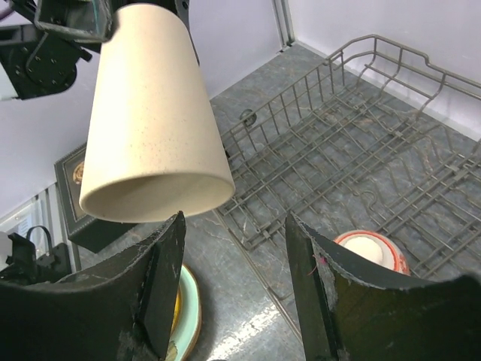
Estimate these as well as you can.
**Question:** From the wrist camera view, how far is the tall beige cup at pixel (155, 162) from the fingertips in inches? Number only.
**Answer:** 1.9

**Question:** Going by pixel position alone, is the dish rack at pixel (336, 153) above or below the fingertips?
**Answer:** above

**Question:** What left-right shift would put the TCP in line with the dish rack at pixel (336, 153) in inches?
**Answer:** 7.2 right

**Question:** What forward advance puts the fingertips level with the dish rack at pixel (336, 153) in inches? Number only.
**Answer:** 12.1

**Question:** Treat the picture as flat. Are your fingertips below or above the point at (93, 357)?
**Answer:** above

